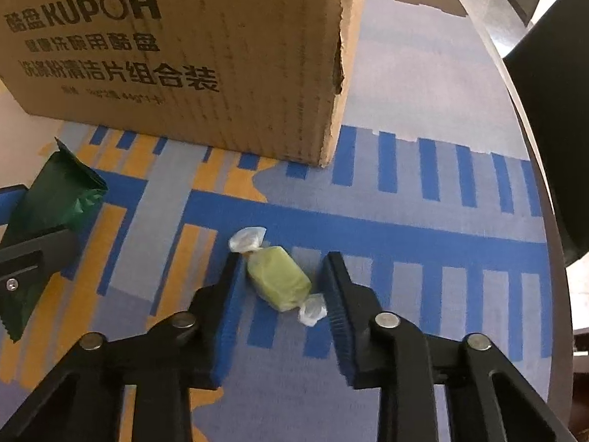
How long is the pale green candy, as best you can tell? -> 2.8 centimetres
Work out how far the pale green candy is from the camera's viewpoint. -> 11.6 centimetres
